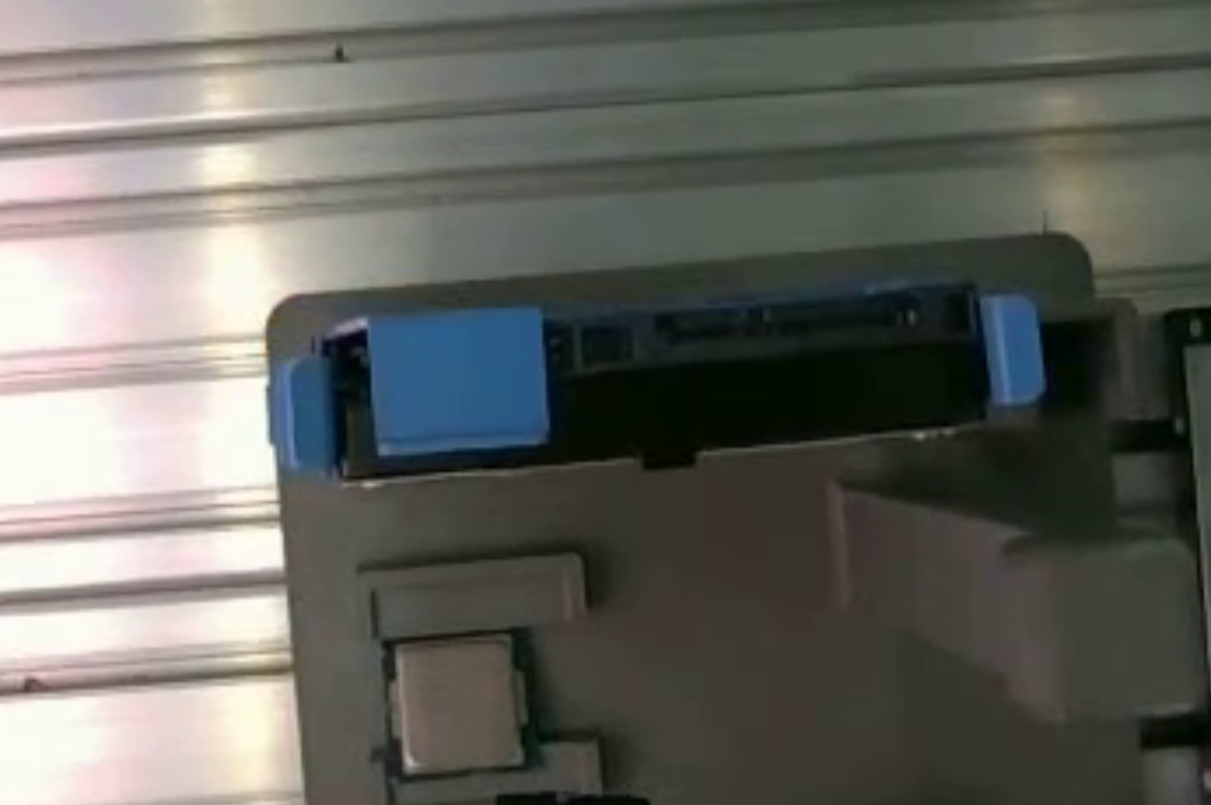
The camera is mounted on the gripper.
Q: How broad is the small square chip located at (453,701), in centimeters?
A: approx. 3.3 centimeters
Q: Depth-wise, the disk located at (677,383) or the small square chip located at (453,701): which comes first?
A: the disk
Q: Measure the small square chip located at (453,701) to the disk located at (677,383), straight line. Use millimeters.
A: approx. 163 millimeters
